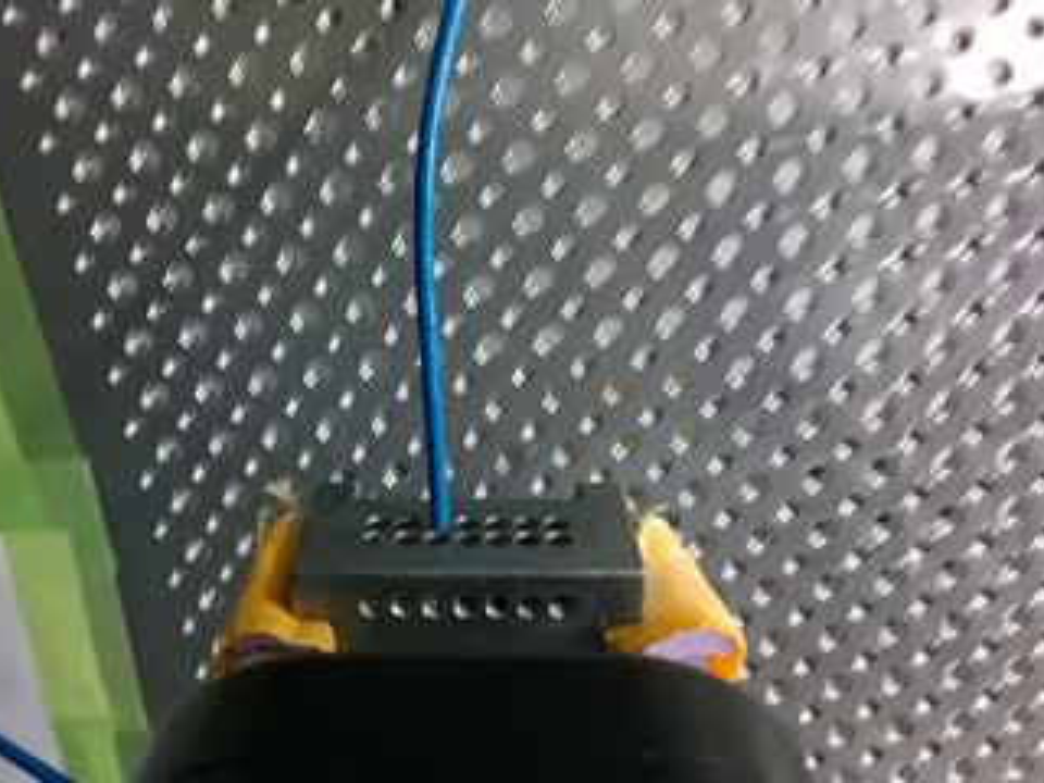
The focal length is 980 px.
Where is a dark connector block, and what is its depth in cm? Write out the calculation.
Position in the image: (468, 605)
Edges: (292, 563), (641, 572)
Size in the image = √((641 - 292)² + (572 - 563)²) = 349 px
Real size ≈ 4.1 cm
Distance = focal length · real size / size in the image = 980 · 4.1 / 349 = 11.5 cm
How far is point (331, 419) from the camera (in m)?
0.343
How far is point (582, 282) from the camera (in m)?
0.316
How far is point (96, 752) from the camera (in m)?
0.395
